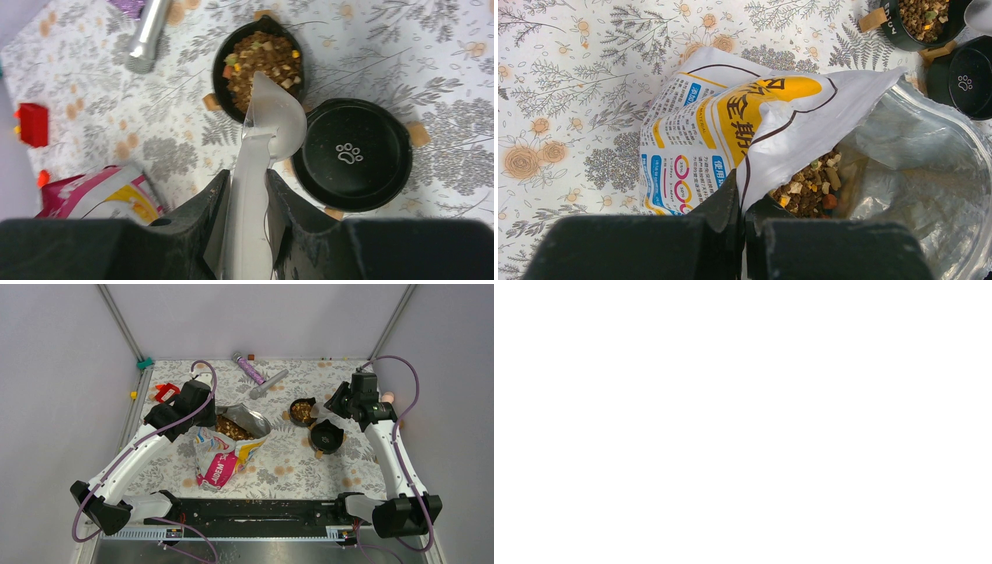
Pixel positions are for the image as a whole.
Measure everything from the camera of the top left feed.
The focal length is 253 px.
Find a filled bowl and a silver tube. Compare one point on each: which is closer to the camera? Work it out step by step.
Filled bowl: at (217, 76), depth ~ 34.1 cm
Silver tube: at (149, 32), depth ~ 40.6 cm
Depths: 34.1 < 40.6
Closer to the camera: filled bowl
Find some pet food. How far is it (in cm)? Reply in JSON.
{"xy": [262, 55], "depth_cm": 31.2}
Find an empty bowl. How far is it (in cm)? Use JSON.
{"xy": [349, 175], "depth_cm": 30.6}
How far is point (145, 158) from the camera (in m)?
0.49
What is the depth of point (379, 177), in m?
0.29
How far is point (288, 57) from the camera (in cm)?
30.8
